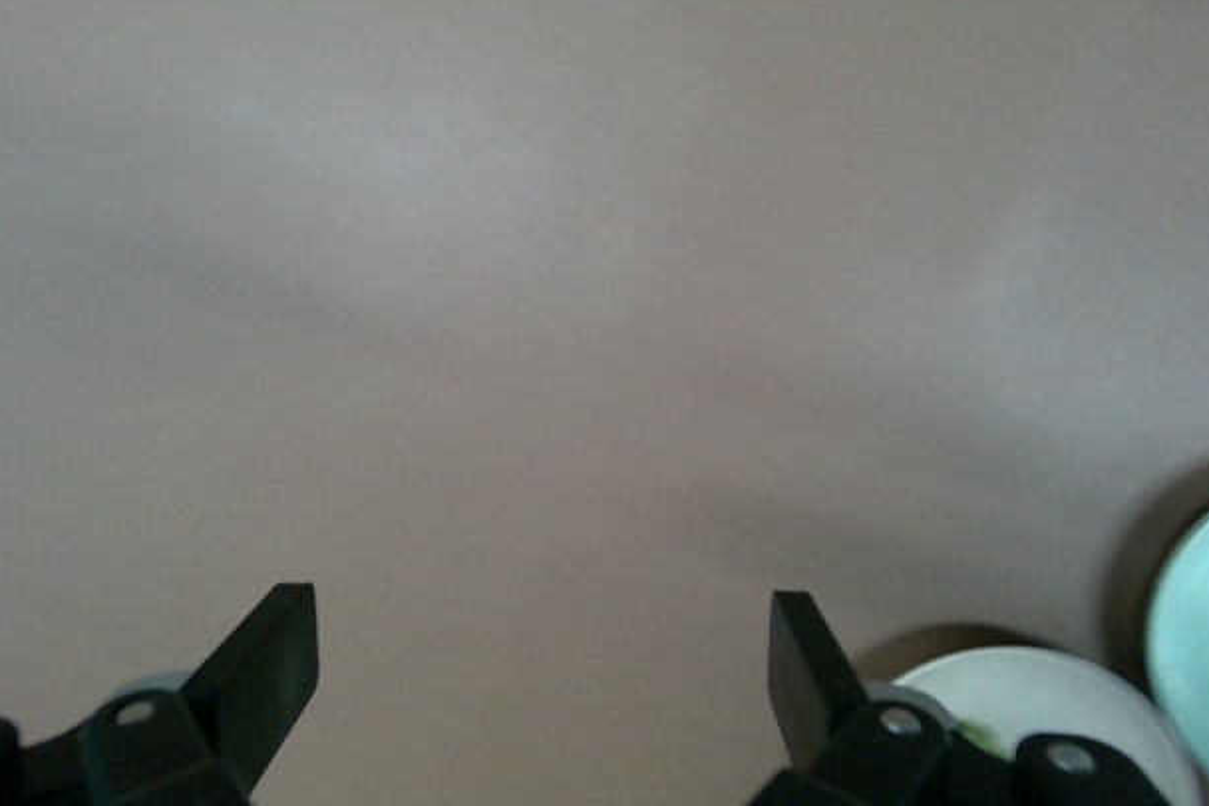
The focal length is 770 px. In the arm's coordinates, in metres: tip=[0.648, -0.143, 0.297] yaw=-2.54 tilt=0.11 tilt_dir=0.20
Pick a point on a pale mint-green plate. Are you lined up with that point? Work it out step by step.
Pale mint-green plate: pixel (1186, 615)
Going straight down, the gripper lands at: (626, 416)
Gap right in the image ~ 0.311 m
Gap up in the image ~ -0.112 m
Image right, in the arm's axes = (cos(yaw), sin(yaw)) = (cos(-2.54), sin(-2.54)) = (-0.824, -0.566)
Image up, in the arm's axes = (-sin(yaw), cos(yaw)) = (0.566, -0.824)
Move = gap right * image right + gap up * image up = 0.311 * (-0.824, -0.566) + (-0.112) * (0.566, -0.824) = (-0.320, -0.084) m
Target = tip + move = (0.648, -0.143) + (-0.320, -0.084) = (0.328, -0.227) m
Distance to move = sqrt((-0.320)**2 + (-0.084)**2) = 0.331 m
Lined up (within 0.02 m)? 0.331 >= 0.02, so no
